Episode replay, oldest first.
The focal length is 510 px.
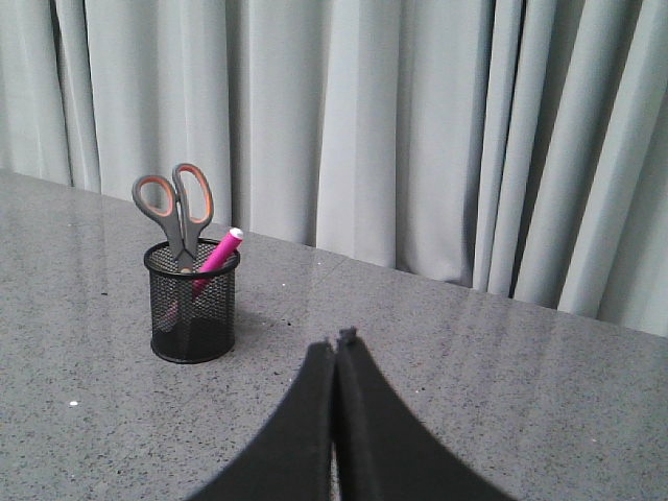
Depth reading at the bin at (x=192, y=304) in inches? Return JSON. {"estimate_in": 18.6}
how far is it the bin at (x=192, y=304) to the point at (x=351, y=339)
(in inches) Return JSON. {"estimate_in": 15.2}
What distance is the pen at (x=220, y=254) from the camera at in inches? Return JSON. {"estimate_in": 20.3}
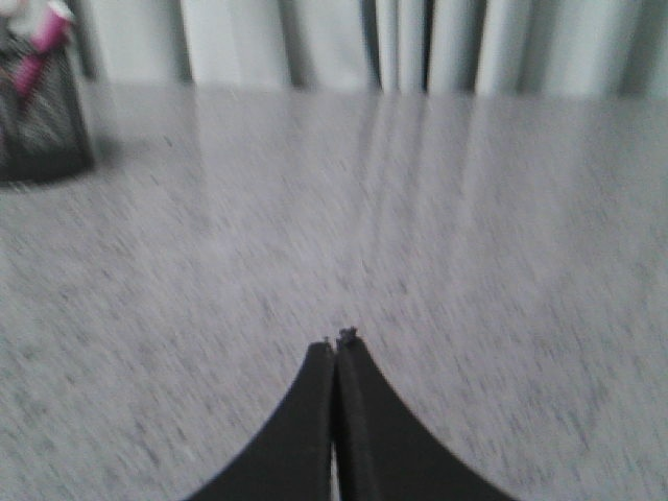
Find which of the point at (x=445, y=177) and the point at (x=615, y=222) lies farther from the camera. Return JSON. {"estimate": "point at (x=445, y=177)"}
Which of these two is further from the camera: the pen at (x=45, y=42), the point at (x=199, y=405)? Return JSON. {"estimate": "pen at (x=45, y=42)"}
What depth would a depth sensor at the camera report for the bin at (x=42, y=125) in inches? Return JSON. {"estimate_in": 14.1}
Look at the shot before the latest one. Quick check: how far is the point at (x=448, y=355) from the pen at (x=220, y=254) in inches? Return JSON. {"estimate_in": 10.4}
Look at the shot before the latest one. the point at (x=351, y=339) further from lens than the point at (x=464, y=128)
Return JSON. {"estimate": false}
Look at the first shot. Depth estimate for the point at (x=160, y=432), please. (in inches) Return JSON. {"estimate_in": 16.1}
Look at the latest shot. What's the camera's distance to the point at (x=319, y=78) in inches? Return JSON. {"estimate_in": 25.7}
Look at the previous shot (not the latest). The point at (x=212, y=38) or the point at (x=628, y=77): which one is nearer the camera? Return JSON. {"estimate": "point at (x=628, y=77)"}
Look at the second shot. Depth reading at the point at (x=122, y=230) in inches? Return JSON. {"estimate_in": 12.2}
